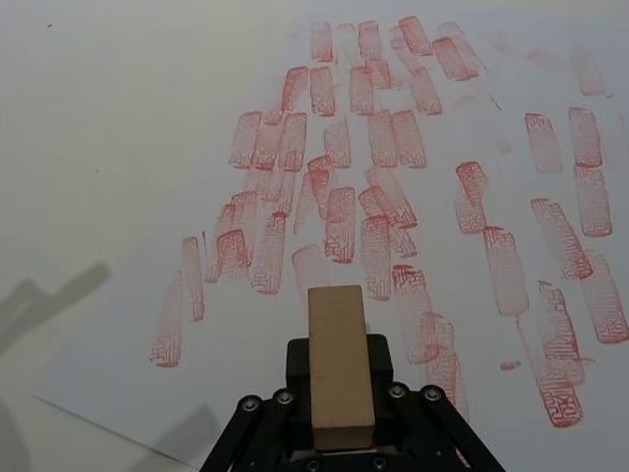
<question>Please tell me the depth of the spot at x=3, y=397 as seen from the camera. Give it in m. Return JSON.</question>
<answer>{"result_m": 0.194}</answer>
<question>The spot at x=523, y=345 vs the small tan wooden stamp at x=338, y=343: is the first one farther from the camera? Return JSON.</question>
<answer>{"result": true}</answer>
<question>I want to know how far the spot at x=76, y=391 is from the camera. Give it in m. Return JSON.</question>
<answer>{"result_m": 0.191}</answer>
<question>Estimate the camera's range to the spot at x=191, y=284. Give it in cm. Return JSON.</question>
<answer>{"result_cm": 20.6}</answer>
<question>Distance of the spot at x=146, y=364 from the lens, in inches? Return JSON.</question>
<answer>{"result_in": 7.6}</answer>
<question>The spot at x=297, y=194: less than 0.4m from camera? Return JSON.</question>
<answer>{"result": true}</answer>
